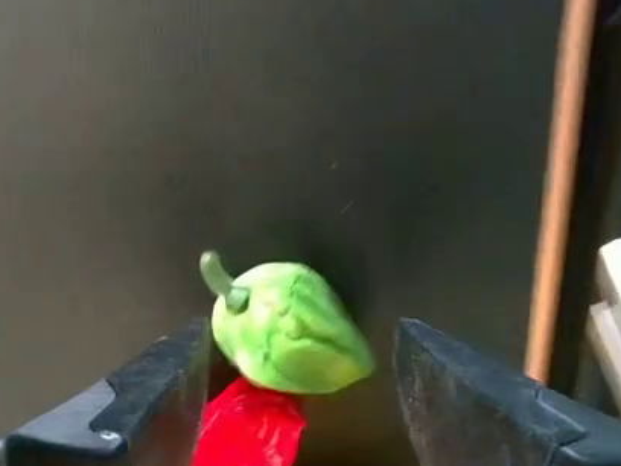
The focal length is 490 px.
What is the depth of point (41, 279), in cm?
11.5
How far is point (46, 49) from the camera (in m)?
0.096
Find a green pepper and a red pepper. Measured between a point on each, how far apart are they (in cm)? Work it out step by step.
Green pepper: pixel (289, 338), depth: about 10.8 cm
Red pepper: pixel (253, 425), depth: about 12.1 cm
Offset in the image plane: about 2.5 cm
Depth offset = 12.1 - 10.8 = 1.3 cm
Distance = sqrt(offset in the image plane^2 + depth offset^2) = sqrt(2.5^2 + 1.3^2) = 2.8 cm
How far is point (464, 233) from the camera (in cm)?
12.3
